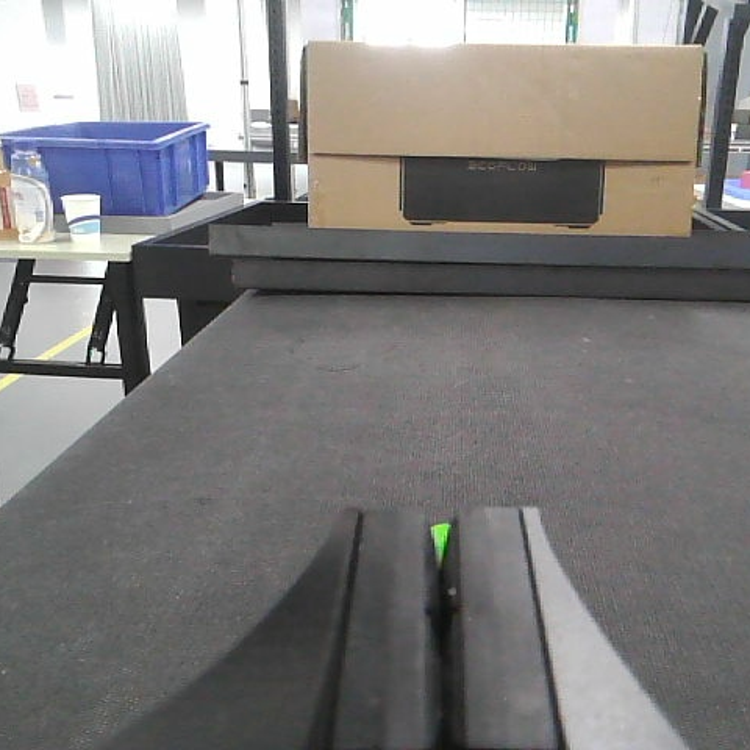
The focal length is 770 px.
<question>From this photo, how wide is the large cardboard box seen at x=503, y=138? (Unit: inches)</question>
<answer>Roughly 9 in.</answer>
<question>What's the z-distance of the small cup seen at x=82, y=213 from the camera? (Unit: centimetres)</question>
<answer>Roughly 167 cm.</answer>
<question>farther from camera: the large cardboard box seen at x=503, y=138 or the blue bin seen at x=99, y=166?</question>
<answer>The blue bin.</answer>
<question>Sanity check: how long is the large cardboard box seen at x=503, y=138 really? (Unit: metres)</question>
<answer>Roughly 0.49 m.</answer>
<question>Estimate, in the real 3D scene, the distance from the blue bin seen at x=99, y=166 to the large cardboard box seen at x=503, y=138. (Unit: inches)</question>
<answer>Roughly 43 in.</answer>
